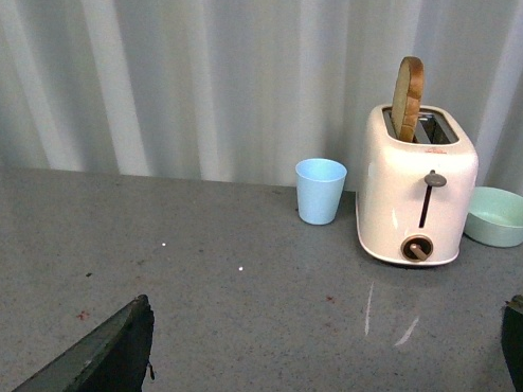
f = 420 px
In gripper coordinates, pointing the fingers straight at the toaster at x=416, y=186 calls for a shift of 14.4cm to the right and 14.3cm down.
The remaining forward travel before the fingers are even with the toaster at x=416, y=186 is 37.4cm.
